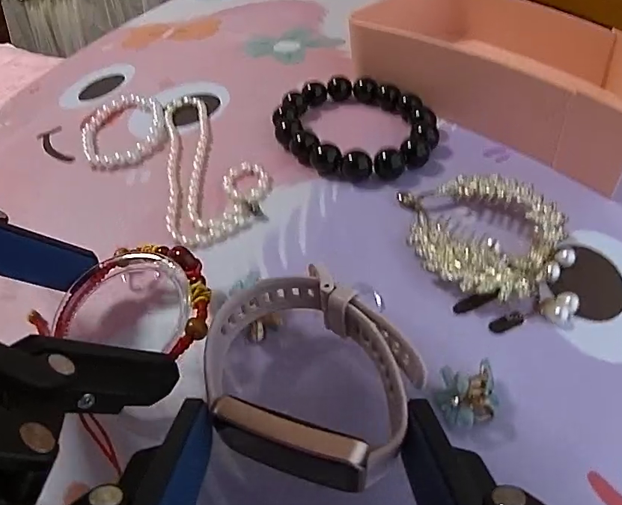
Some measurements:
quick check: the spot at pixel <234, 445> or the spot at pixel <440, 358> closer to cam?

The spot at pixel <234, 445>.

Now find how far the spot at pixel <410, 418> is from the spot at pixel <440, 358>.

5.4 centimeters.

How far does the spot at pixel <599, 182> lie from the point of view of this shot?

19.9 centimeters.

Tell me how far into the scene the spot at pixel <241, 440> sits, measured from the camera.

10.9 centimeters.

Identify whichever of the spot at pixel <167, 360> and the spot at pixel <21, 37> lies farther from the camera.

The spot at pixel <21, 37>.

